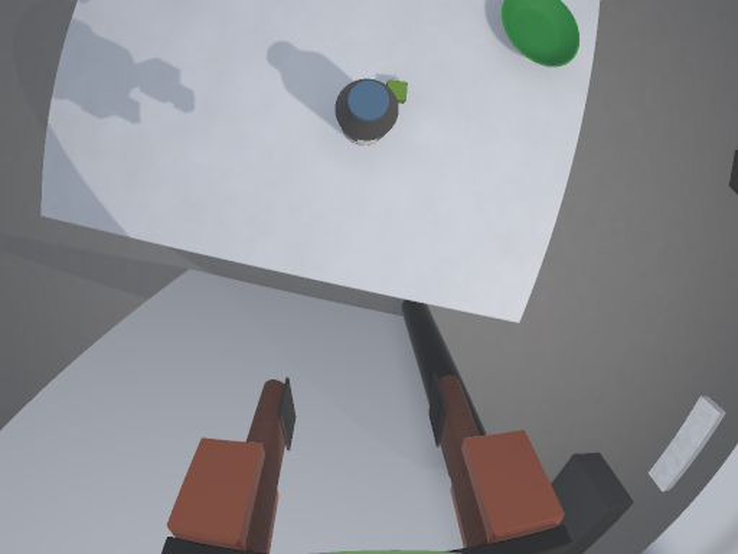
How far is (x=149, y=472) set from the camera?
388mm

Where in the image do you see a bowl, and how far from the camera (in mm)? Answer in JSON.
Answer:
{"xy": [541, 31], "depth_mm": 325}

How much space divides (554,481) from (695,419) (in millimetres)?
1177

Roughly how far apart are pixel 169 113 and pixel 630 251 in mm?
1558

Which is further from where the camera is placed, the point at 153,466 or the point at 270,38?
the point at 153,466

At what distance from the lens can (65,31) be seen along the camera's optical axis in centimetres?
76.7

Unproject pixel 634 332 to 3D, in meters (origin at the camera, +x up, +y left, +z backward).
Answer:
(-0.259, -1.243, -1.287)

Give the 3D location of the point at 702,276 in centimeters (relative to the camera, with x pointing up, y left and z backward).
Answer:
(0.4, -172.5, -121.7)

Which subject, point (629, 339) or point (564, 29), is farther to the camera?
point (629, 339)

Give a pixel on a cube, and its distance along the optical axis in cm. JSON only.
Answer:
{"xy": [398, 90], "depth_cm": 33.6}

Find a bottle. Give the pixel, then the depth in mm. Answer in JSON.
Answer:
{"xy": [366, 108], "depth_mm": 234}

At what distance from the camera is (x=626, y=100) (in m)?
0.961

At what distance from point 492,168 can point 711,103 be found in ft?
5.693

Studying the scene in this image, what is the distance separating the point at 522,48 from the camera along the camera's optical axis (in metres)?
0.330

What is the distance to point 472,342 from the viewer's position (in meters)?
1.249

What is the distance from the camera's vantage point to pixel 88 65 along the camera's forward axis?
0.310 m

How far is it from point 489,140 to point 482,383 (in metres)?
1.150

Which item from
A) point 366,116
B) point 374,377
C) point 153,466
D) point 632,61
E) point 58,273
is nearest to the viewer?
point 366,116

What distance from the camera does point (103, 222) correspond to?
385 mm

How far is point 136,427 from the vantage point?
1.488 feet
